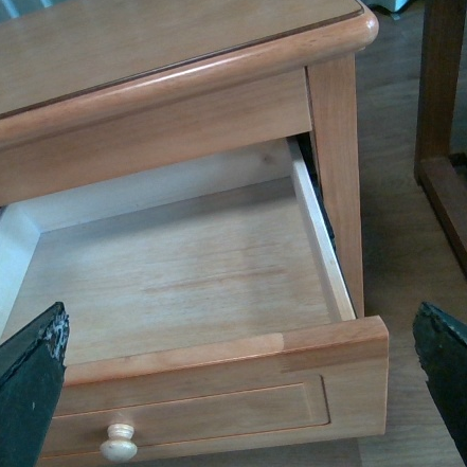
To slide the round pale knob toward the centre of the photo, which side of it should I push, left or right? Left
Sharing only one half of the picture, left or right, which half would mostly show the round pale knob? Left
